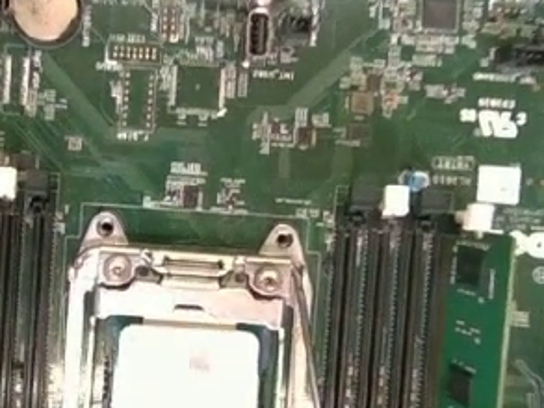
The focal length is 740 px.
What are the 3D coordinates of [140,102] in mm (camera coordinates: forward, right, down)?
(227, -41, -32)

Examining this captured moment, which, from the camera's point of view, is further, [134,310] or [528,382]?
[528,382]

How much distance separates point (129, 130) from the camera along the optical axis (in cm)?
22.6

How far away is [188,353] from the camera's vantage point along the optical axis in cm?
22.3

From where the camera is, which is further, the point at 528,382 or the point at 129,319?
the point at 528,382

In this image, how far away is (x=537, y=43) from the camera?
24.4 centimetres

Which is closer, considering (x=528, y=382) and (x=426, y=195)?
(x=426, y=195)

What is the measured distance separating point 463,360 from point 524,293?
37 mm

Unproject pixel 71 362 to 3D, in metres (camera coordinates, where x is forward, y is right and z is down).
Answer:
(0.224, -0.062, 0.050)

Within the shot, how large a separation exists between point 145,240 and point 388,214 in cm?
7.4

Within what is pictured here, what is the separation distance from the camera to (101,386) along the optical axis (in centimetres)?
22.5

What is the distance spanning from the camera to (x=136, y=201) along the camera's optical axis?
0.23m

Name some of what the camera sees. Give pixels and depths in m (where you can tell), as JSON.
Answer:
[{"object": "thin wire lever", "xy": [312, 390]}, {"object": "cpu cover", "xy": [188, 271], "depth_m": 0.225}]

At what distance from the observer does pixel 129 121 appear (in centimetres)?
22.6

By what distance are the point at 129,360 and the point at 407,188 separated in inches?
3.81

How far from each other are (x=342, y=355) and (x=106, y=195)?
8.8cm

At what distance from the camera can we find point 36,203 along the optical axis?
21.0cm

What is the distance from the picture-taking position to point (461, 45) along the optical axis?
24.1cm
